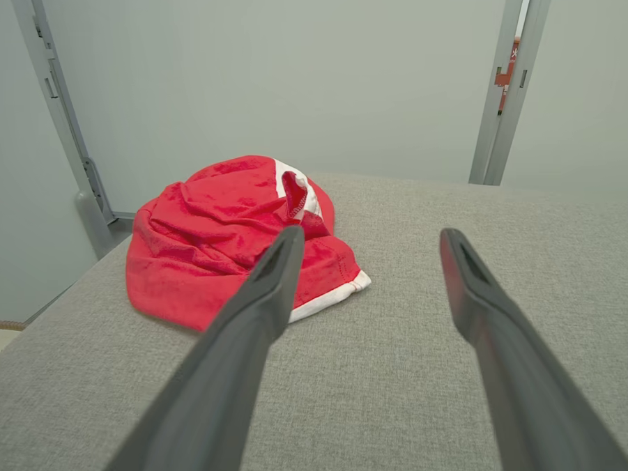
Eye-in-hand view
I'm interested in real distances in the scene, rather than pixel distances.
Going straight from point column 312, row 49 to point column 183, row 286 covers 59.9 cm.
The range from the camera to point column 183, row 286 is 27.7 cm.
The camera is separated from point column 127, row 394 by 23.0 cm.
